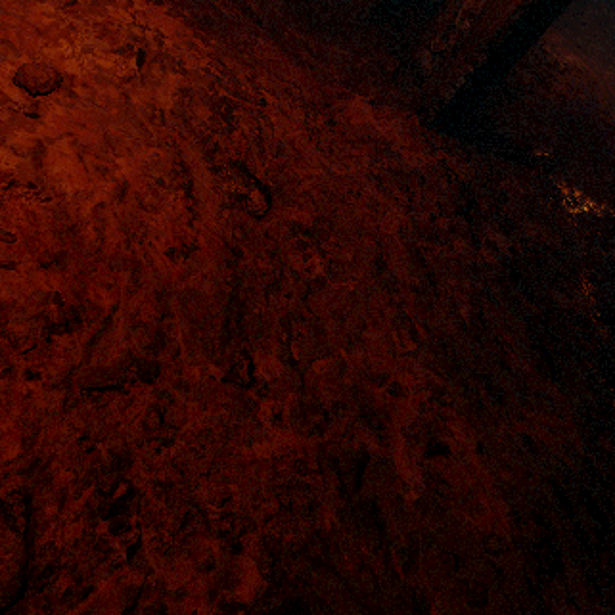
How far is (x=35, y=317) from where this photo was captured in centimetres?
193

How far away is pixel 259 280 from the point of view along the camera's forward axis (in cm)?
239

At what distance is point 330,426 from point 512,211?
179 centimetres

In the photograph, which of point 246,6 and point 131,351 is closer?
point 131,351

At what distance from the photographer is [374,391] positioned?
237 cm

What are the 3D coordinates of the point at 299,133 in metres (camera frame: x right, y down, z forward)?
(-0.04, -0.85, 2.88)

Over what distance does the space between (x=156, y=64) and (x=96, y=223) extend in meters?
0.87

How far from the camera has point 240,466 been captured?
6.68 ft

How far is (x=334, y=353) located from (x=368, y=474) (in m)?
0.45

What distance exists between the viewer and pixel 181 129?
8.15ft

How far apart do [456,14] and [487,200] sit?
0.99 metres

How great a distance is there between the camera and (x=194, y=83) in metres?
2.61

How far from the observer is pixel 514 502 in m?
2.23

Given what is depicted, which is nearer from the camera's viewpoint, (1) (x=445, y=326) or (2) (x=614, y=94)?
(1) (x=445, y=326)

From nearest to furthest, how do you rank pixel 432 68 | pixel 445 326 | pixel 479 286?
pixel 445 326
pixel 479 286
pixel 432 68

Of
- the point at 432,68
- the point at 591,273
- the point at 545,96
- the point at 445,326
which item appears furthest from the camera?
the point at 545,96

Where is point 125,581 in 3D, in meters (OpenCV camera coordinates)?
(-0.47, 0.69, 1.75)

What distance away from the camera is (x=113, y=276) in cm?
208

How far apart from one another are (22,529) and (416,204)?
6.86ft

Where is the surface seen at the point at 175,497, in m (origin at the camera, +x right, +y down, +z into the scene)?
(-0.38, 0.53, 1.92)

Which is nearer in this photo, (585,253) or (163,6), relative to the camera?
(163,6)

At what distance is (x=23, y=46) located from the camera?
2.24 meters

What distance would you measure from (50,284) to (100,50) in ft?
3.53
